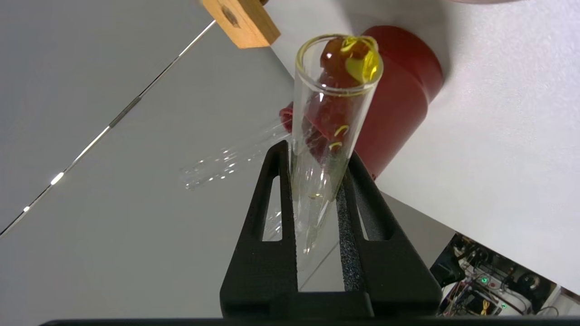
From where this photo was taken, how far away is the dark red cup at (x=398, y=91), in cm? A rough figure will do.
18
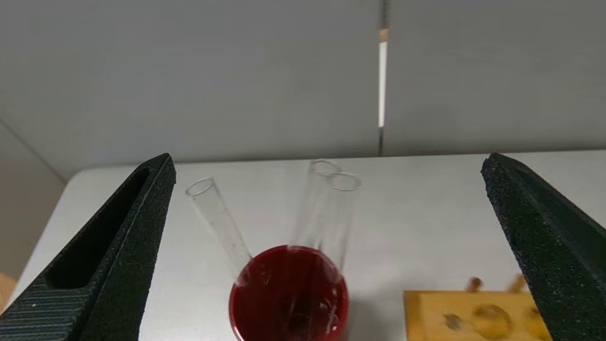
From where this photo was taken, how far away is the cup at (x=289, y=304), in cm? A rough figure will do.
32
